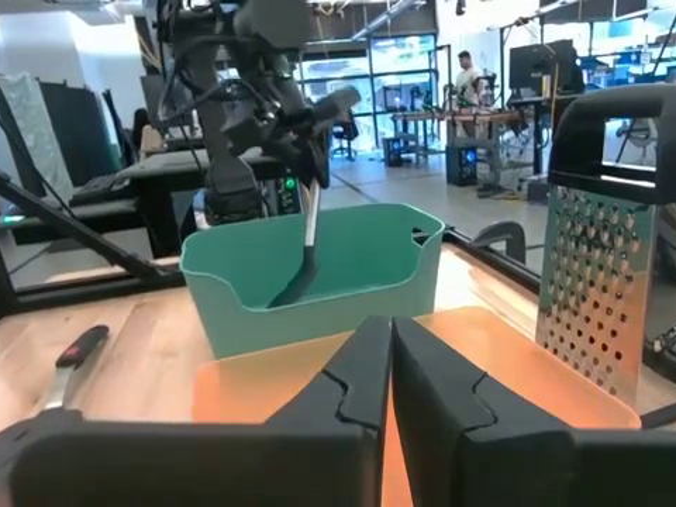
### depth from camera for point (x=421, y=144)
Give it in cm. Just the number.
548.6

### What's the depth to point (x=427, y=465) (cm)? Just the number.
7.2

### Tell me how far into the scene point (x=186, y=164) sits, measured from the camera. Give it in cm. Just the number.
122.5

